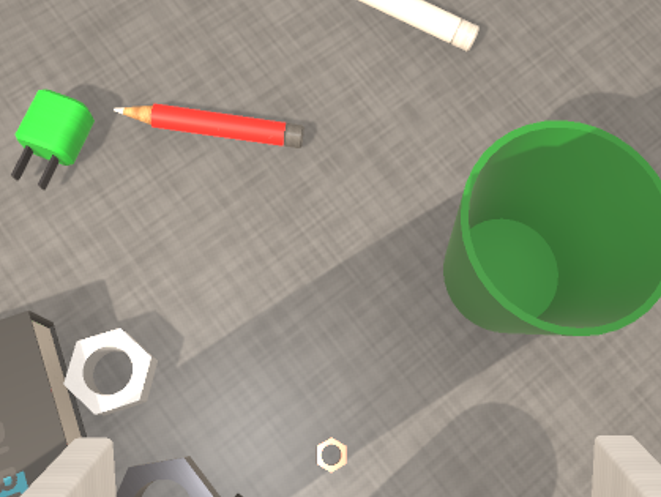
Report the depth value at the plug seen at (52, 133). Report lengths in m. 0.314 metres.
So how far away from us is the marker seen at (218, 125) in this picture? Report lengths in m. 0.332 metres.
What is the depth value of the surface at (510, 30)? Report lengths in m. 0.371 metres.
Need depth of the surface at (556, 112) from the camera. Report lengths in m. 0.360 metres.
distance camera the surface at (601, 70)
Report lengths in m. 0.369 metres.
What's the distance to the cup seen at (560, 234) from the camera position? Report lengths in m. 0.324 metres.
From the camera, how far is the surface at (414, 461)? Report lengths in m. 0.309 metres.
